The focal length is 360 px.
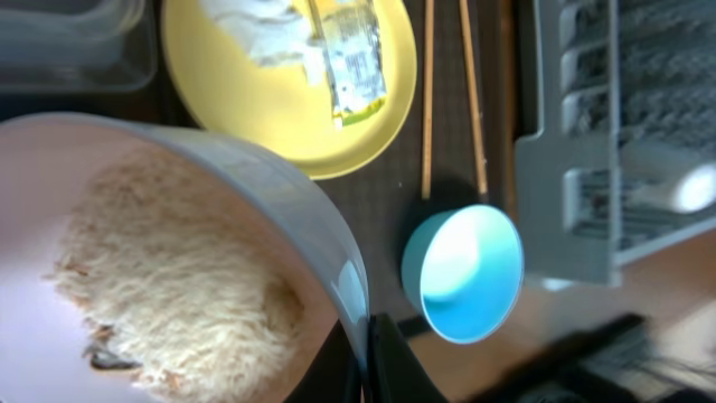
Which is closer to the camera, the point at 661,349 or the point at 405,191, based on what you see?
the point at 405,191

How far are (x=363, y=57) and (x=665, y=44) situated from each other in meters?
0.45

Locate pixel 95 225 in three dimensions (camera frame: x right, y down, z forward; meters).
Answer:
(-0.089, 0.008, 0.121)

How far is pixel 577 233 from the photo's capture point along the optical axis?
1.140 feet

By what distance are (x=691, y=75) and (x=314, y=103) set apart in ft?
1.81

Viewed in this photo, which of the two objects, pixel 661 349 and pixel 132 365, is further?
pixel 661 349

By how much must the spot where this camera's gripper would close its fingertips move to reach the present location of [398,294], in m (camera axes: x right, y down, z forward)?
(0.036, 0.051, 0.237)

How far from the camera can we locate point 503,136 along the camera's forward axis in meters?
0.38

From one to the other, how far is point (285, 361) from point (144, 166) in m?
0.08

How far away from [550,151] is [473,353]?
223mm

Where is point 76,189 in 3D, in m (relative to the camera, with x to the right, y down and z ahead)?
(-0.090, -0.004, 0.114)

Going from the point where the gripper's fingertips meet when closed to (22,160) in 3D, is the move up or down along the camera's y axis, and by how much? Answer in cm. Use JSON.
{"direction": "up", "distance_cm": 4.5}

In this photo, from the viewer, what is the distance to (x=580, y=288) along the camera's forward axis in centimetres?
46.9

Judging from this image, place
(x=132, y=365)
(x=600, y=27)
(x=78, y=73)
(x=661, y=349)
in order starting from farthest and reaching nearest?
(x=661, y=349), (x=600, y=27), (x=78, y=73), (x=132, y=365)

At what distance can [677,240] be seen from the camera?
0.54 m

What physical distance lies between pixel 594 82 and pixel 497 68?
0.292 ft

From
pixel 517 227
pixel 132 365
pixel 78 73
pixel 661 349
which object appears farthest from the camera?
pixel 661 349

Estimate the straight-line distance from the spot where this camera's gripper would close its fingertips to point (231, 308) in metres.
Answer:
0.06

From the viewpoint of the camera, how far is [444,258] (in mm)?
348

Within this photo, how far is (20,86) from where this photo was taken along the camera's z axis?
0.653ft

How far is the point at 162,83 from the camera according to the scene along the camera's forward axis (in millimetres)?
230

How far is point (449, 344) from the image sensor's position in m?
0.37

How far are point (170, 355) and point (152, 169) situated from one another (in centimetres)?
6.6

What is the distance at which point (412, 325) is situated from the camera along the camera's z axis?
1.123ft

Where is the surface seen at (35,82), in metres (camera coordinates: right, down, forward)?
(-0.182, -0.067, 0.202)

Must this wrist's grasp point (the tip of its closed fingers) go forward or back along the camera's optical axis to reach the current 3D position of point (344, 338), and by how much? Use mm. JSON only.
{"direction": "back", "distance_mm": 20}

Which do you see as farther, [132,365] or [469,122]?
[469,122]
